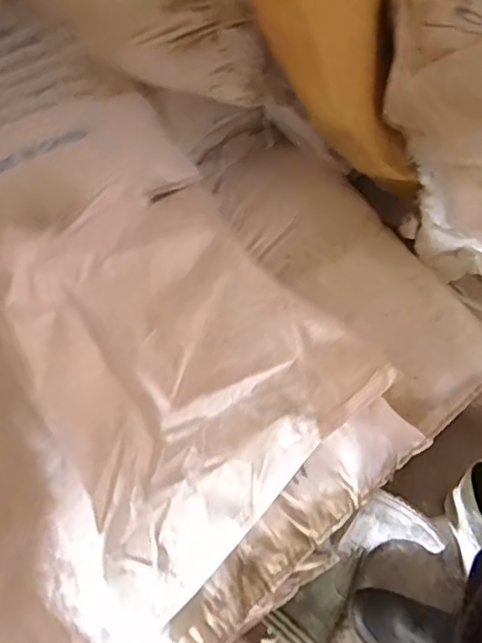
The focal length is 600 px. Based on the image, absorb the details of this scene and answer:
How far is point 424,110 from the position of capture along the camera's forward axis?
1198mm

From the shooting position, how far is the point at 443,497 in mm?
1362

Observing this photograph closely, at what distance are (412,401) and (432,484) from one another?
0.921ft

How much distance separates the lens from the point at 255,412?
2.682 feet

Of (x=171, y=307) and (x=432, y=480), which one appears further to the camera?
(x=432, y=480)

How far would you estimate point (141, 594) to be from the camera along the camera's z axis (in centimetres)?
83.1

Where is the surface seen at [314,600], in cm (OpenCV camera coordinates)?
(16.2, 55.3, 131.0)

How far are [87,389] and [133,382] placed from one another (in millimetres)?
61

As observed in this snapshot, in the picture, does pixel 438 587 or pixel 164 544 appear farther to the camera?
pixel 438 587

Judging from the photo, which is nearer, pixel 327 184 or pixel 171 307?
pixel 171 307

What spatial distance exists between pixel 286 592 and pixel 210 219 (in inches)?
28.14

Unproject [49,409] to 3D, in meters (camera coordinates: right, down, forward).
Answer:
(-0.245, 0.107, 0.863)

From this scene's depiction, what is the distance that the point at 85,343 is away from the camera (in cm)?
88.9

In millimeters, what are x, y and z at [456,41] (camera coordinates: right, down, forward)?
(501, -653, 1254)

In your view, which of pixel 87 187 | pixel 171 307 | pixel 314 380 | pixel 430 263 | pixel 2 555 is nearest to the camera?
pixel 314 380

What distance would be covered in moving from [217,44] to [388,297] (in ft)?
2.074

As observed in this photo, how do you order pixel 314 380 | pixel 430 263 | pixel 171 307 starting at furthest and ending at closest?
1. pixel 430 263
2. pixel 171 307
3. pixel 314 380

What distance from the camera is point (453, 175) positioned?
121.9 cm

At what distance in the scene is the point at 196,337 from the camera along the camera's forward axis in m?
0.886

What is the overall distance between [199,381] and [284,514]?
0.345 meters

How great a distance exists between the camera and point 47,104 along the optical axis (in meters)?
1.178

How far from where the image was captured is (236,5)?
40.68 inches

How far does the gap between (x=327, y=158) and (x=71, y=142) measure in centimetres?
59.1
